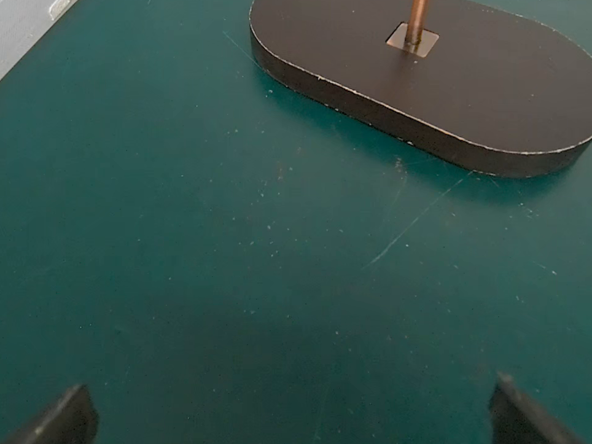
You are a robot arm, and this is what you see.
Nearer to camera: pixel [501, 292], or pixel [6, 11]? Tell me briefly. Pixel [501, 292] is nearer the lens.
Work out how far pixel [580, 411] is from the camera's viewpoint. Tell me briefly. It's 15.7 centimetres away.
How far off is pixel [24, 120] from whoever took this picture? Tell me briefly. Looks like 23.9 centimetres.
From where this photo was taken, how far away is pixel [134, 141]? Tell me briefly. About 22.8 centimetres from the camera.
Which would the camera see as farther away: pixel [159, 287] or pixel [106, 126]? Tell me briefly. Pixel [106, 126] is deeper.
Checking: how far is pixel [24, 120] from pixel [580, 411]? Tell me briefly. roughly 30.3 centimetres
Estimate the true distance between pixel [159, 287] and pixel [6, 11]. Tell me briefly. Around 27.3 centimetres.
